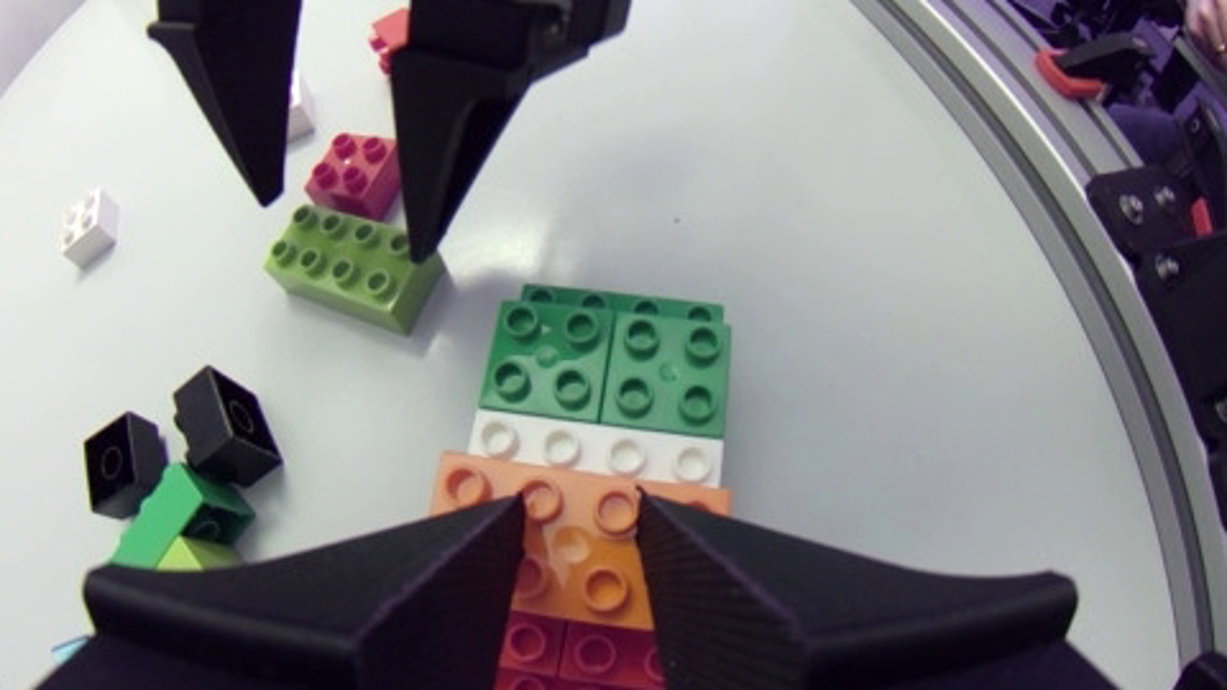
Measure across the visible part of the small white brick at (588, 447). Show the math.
Real span: about 6.5 cm
Edges: (470, 432), (718, 464)
Span in pixels = sqrt((718 - 470)^2 + (464 - 432)^2) = 250 px
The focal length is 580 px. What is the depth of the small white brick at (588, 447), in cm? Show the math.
Depth = focal length * real span / span in pixels = 580 * 6.5 / 250 = 15.1 cm
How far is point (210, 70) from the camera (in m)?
0.136
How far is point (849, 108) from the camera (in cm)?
22.9
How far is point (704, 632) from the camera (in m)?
0.071
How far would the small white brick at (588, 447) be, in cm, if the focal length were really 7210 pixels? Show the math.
Depth = focal length * real span / span in pixels = 7210 * 6.5 / 250 = 187.5 cm
